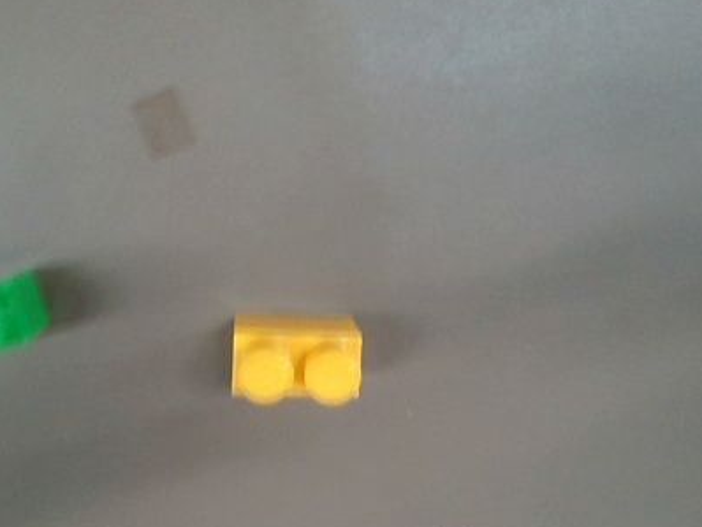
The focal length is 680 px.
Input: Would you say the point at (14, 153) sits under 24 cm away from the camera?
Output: no
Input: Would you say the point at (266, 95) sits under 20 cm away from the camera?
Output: no
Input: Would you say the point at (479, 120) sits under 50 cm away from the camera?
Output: yes
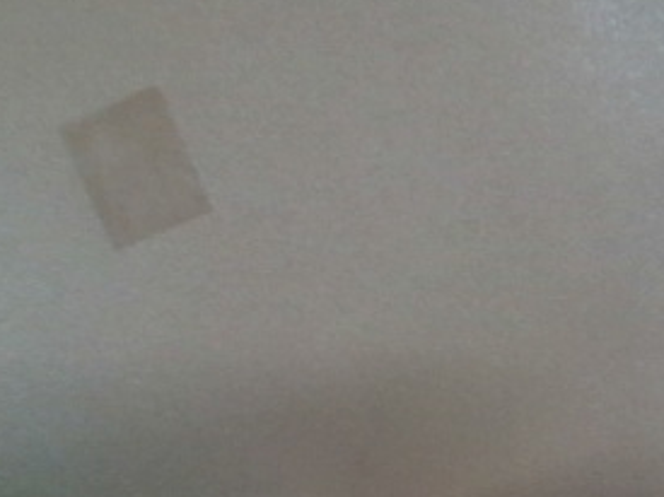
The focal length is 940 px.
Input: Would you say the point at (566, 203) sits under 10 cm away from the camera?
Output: no
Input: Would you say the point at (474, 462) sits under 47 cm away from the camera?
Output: yes
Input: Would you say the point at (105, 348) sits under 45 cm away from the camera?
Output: yes
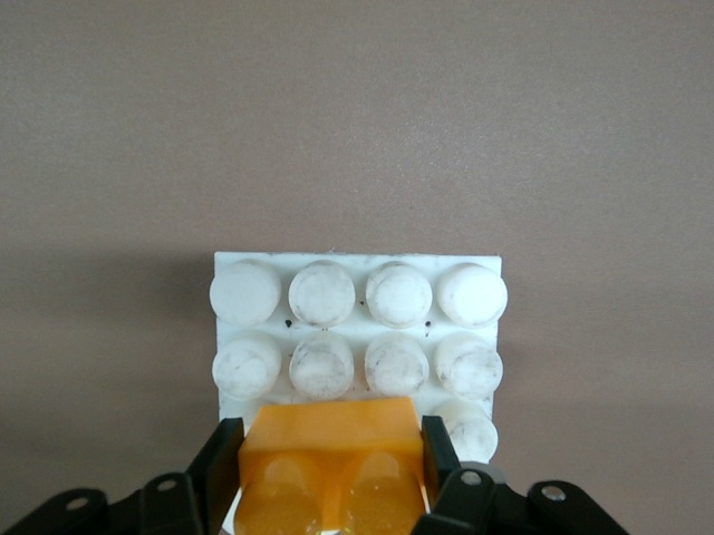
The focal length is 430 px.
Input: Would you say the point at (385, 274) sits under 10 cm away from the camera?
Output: no
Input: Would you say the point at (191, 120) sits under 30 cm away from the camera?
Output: yes
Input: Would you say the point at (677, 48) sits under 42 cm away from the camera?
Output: yes
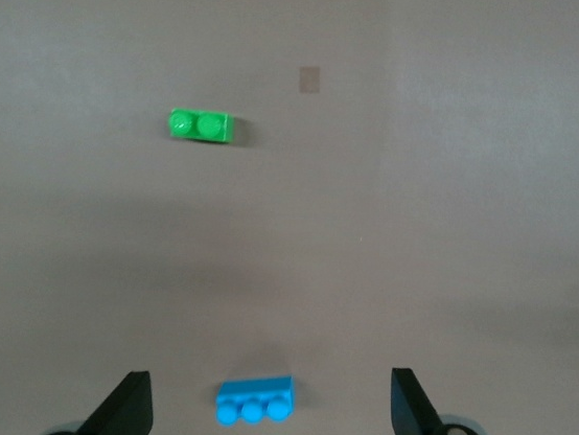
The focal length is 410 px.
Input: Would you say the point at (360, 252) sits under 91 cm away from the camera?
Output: yes
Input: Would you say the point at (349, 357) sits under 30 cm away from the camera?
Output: no
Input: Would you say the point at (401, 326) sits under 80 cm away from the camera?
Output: yes
